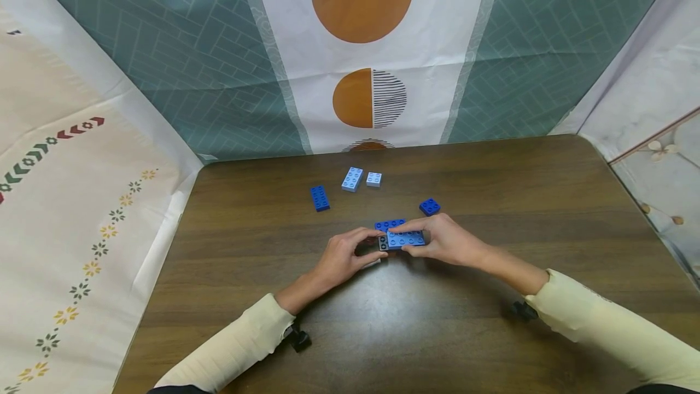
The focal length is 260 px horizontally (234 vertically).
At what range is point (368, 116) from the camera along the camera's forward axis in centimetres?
56.3

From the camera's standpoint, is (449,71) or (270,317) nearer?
(270,317)

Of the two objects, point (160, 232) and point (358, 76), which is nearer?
point (358, 76)

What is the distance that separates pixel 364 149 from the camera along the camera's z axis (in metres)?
0.69

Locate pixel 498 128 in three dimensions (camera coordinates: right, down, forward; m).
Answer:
(0.353, -0.187, 0.627)

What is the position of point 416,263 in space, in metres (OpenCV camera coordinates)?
(0.125, 0.145, 0.512)

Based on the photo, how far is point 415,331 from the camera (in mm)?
447

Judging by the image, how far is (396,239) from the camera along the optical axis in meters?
0.46

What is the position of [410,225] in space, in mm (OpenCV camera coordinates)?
(94, 50, 425)

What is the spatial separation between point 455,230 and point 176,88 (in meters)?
0.57

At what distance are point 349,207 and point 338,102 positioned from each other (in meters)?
0.25

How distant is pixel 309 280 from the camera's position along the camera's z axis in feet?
1.45

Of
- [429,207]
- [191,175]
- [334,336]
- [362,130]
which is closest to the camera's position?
[334,336]

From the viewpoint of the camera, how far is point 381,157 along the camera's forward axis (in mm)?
672

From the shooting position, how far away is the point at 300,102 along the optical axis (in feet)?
1.74

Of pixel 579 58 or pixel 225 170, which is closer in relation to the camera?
pixel 579 58

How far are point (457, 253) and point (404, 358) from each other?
0.22 metres

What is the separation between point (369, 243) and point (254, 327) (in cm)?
25.1

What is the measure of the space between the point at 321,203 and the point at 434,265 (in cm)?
27.9

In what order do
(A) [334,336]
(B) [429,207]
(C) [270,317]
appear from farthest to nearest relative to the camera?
(B) [429,207] → (A) [334,336] → (C) [270,317]

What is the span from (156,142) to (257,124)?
215 millimetres

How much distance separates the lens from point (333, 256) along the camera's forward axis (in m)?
0.45

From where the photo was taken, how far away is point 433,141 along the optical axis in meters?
0.65
